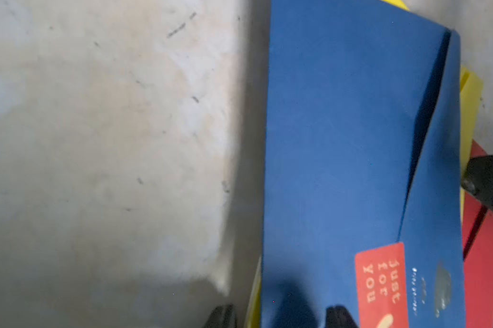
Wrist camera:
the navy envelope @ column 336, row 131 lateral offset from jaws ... 0.7 in right
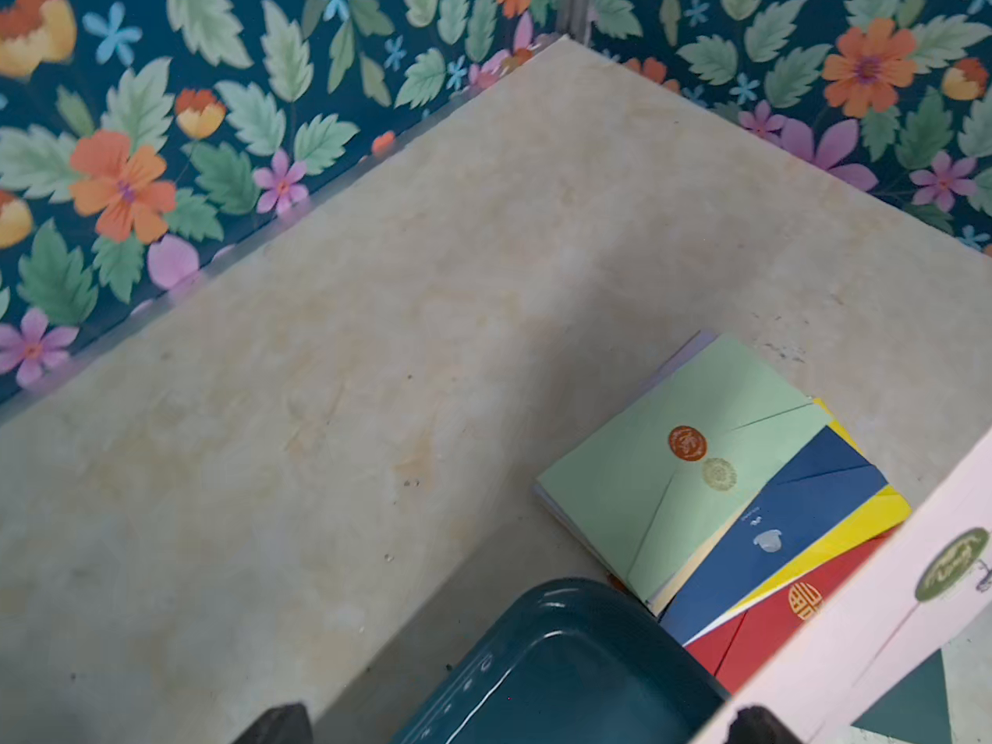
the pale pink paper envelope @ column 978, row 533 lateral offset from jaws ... 5.7 in right
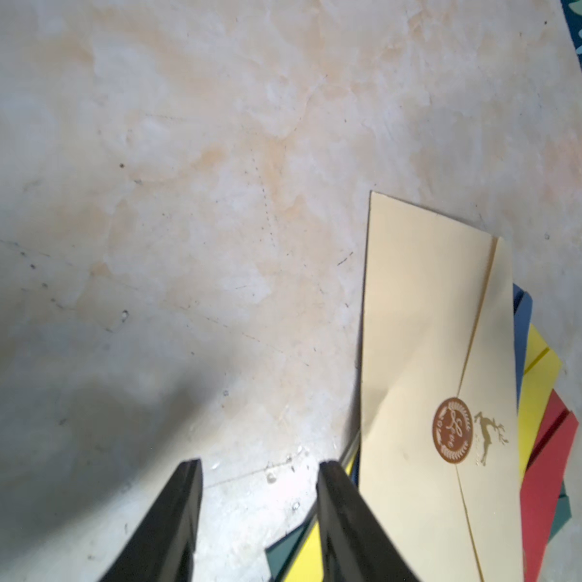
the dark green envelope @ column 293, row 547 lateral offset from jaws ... 0.5 in right
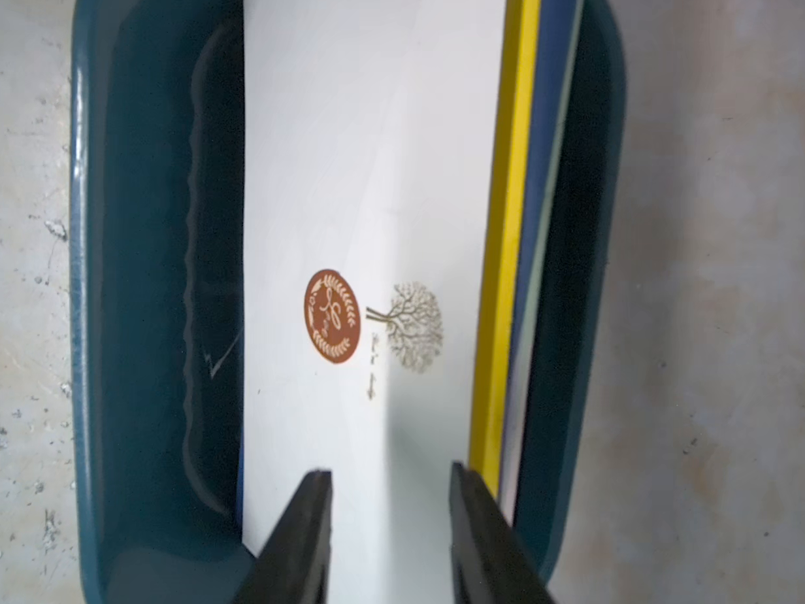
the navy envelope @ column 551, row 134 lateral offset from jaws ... 1.6 in right
